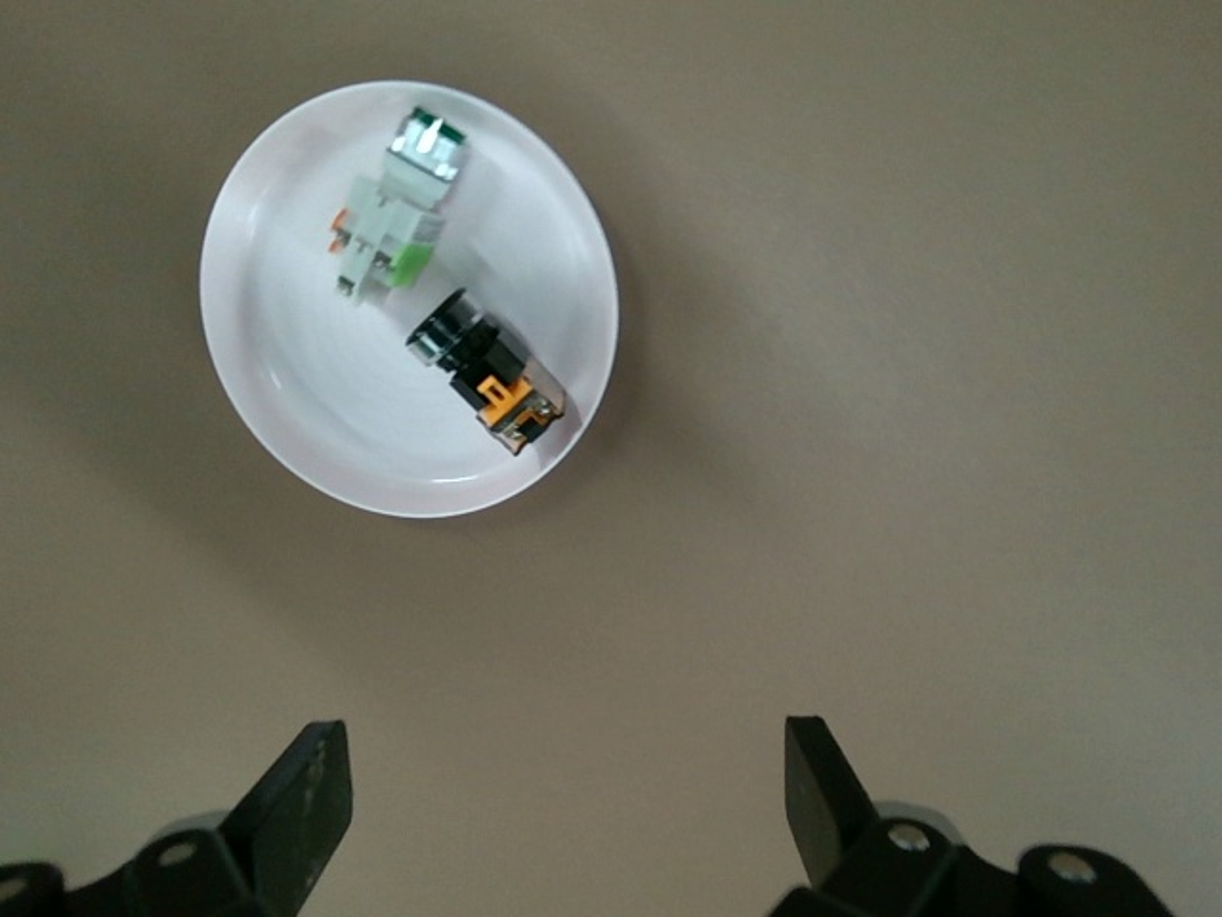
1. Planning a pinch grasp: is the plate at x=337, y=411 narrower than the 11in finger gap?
Yep.
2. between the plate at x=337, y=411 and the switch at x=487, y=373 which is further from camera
plate
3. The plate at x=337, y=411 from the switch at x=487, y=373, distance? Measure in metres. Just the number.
0.093
